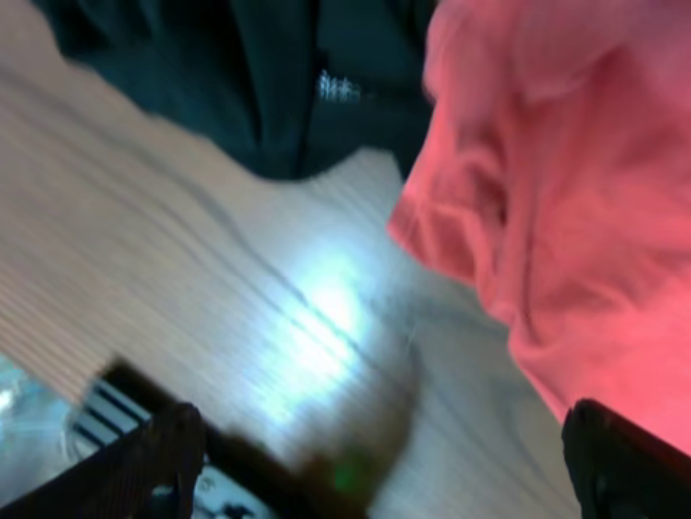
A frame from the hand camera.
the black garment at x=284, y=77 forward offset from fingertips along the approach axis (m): 0.203
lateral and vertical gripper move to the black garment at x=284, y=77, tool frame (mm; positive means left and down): [+55, -50]
